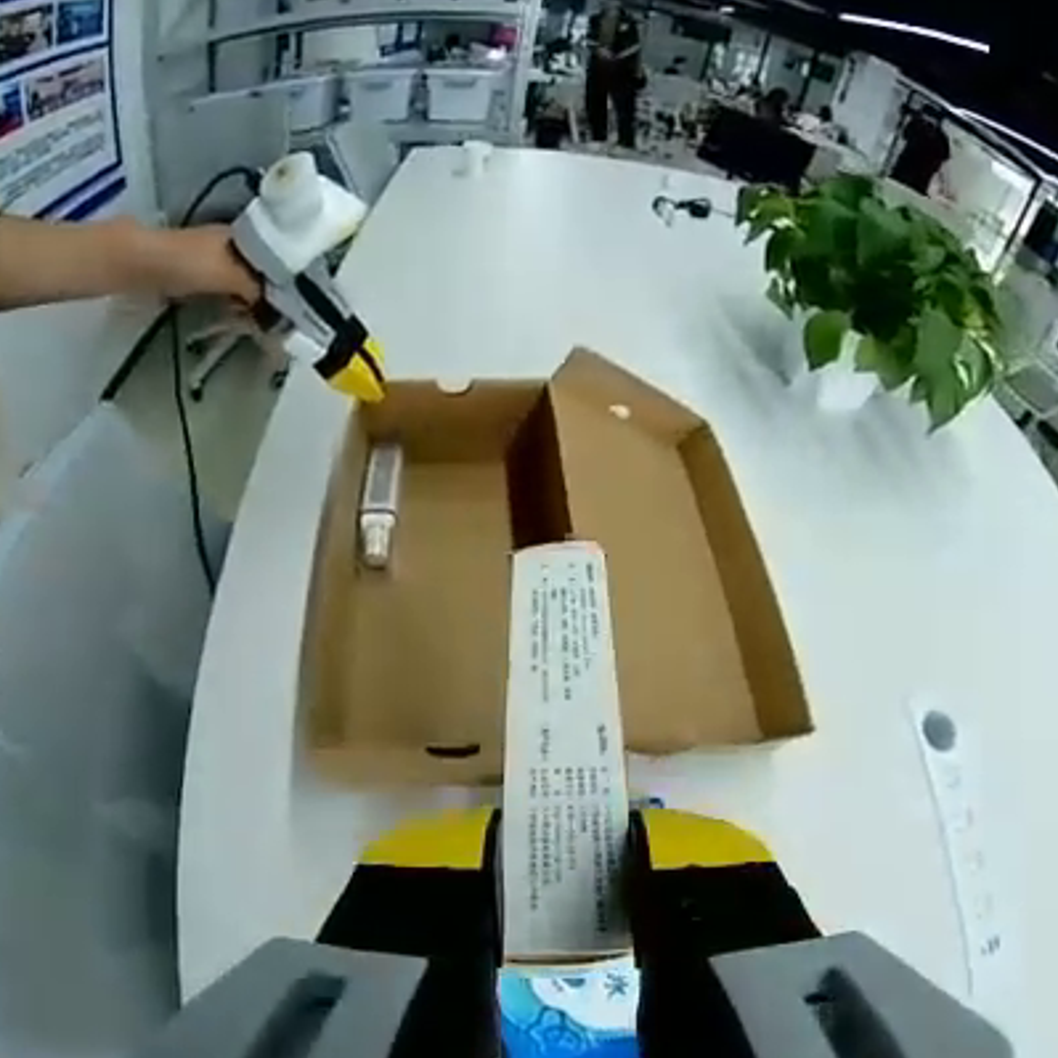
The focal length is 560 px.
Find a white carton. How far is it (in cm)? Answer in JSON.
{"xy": [568, 794], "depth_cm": 11.5}
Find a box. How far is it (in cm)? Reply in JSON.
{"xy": [584, 454], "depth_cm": 40.8}
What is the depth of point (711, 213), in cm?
110.4
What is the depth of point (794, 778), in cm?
36.5
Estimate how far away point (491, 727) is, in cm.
35.7
